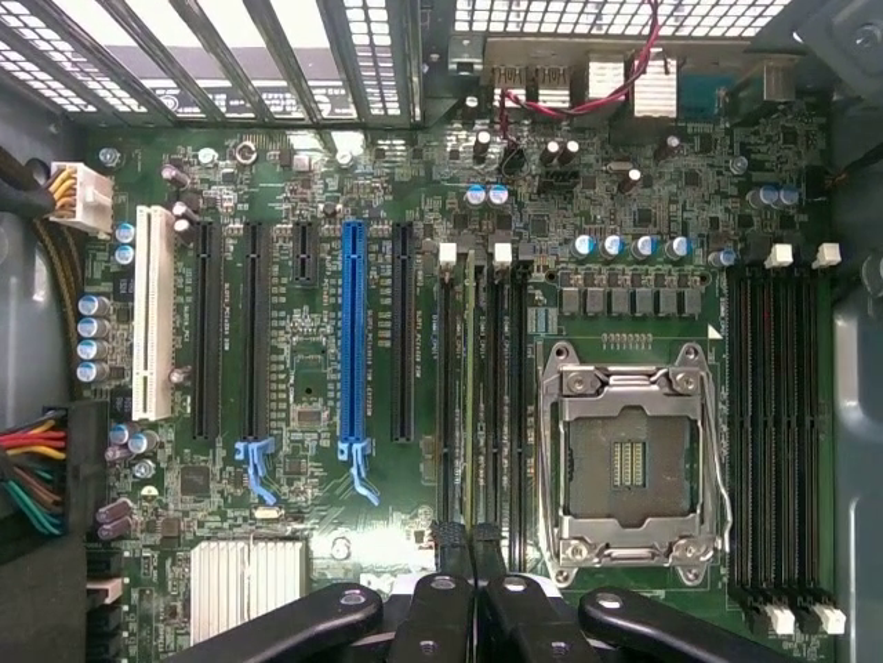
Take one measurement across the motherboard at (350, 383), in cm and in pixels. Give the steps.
Physical size ~ 32.1 cm
Endpoints: (86, 386), (829, 379)
Apparent size = sqrt((829 - 86)**2 + (386 - 379)**2) = 743 px
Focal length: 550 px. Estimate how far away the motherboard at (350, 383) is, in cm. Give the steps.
Depth = focal length * physical size / apparent size = 550 * 32.1 / 743 = 23.8 cm
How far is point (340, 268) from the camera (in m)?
0.233
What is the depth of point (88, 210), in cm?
21.5
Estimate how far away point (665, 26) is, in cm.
19.6
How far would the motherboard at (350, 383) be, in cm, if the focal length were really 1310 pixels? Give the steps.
Depth = focal length * physical size / apparent size = 1310 * 32.1 / 743 = 56.6 cm
